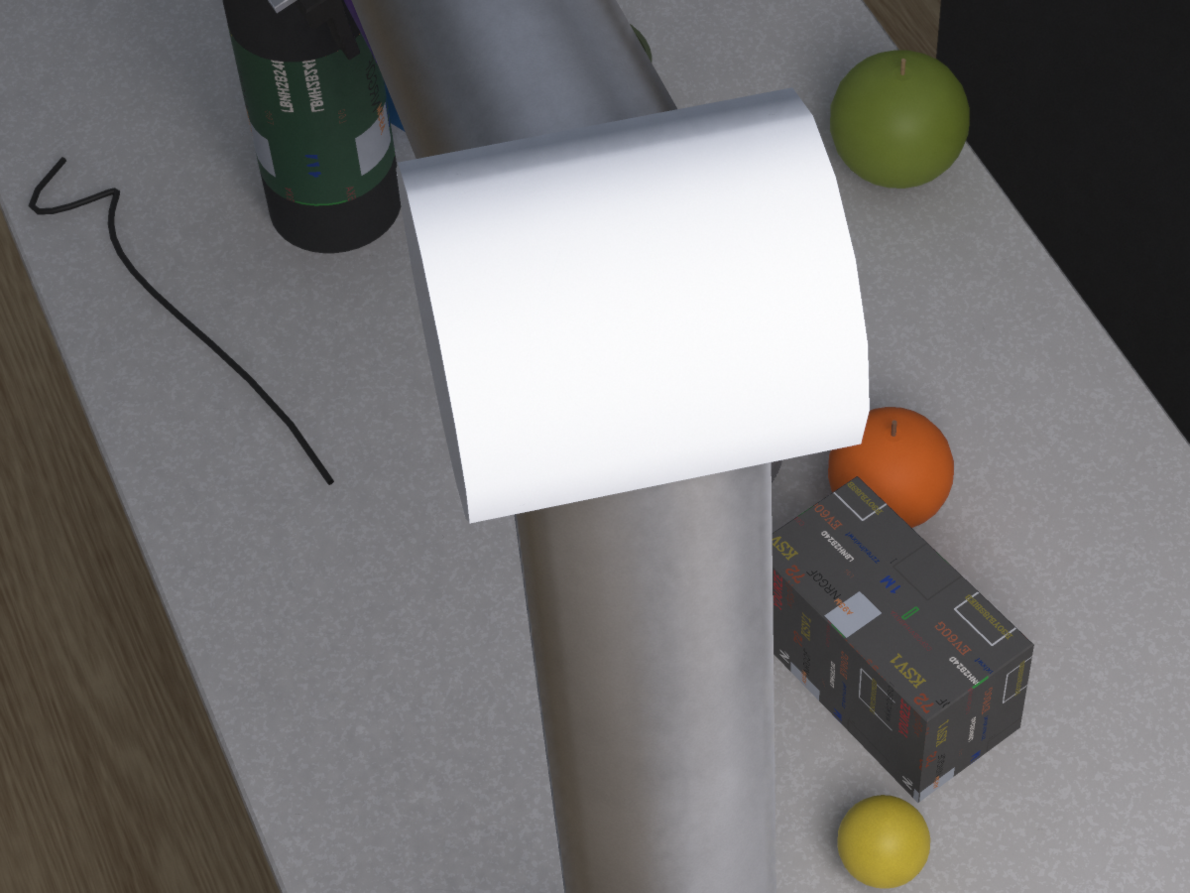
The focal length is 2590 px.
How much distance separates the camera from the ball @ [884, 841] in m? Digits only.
1.171
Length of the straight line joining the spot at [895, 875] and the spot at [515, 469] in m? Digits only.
0.627
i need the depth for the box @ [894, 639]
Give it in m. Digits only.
1.192
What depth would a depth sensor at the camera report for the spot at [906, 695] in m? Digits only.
1.174
